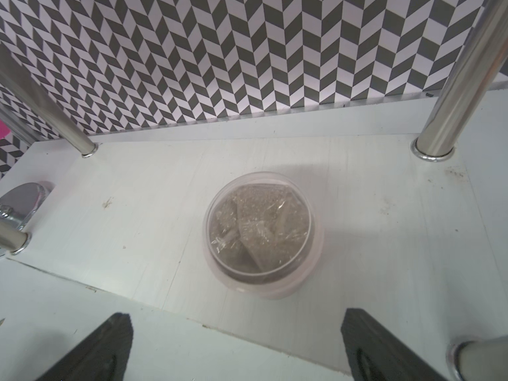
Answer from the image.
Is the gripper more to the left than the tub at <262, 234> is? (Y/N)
Y
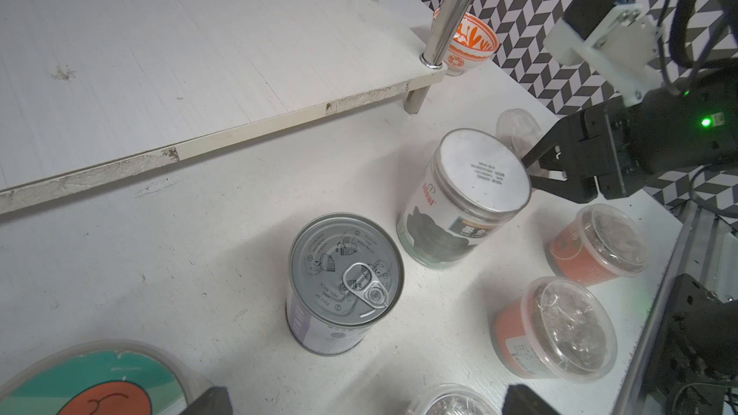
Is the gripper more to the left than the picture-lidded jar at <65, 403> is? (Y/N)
N
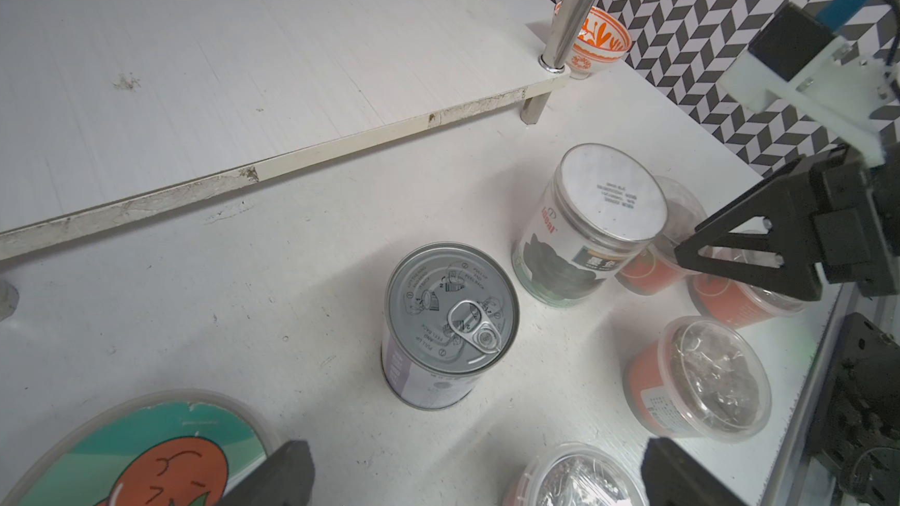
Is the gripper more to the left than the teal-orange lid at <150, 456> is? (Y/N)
N
